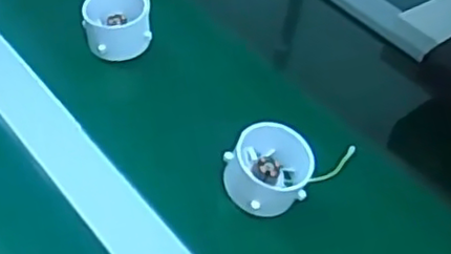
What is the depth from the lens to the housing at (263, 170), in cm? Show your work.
Opposite edges: (269, 121), (269, 218)
Real size parallel to the image plane ~ 6.4 cm
Apparent size = 218 - 121 = 97 px
Focal length ~ 710 px
Depth = focal length * real size / apparent size = 710 * 6.4 / 97 = 46.8 cm
